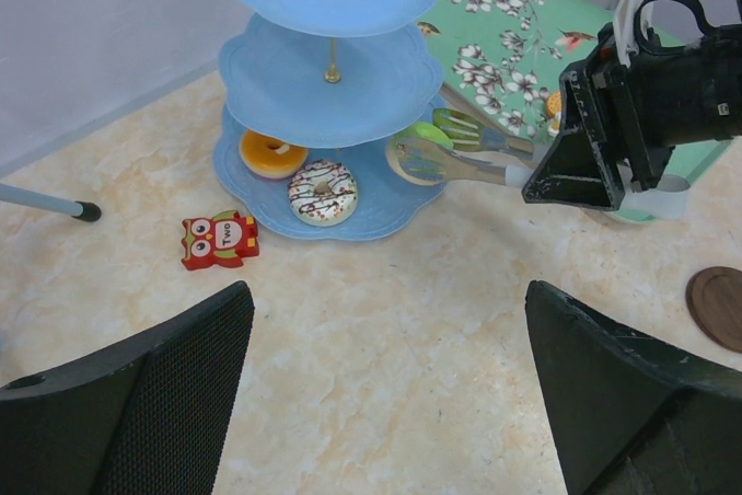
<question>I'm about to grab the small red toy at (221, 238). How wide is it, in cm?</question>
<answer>Close to 7.0 centimetres.</answer>
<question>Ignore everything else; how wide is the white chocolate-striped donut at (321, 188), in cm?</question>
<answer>It measures about 6.7 centimetres.</answer>
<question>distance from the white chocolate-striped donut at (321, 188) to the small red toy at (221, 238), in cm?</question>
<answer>They're about 10.6 centimetres apart.</answer>
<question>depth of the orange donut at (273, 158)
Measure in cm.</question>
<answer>Roughly 47.8 centimetres from the viewpoint.</answer>
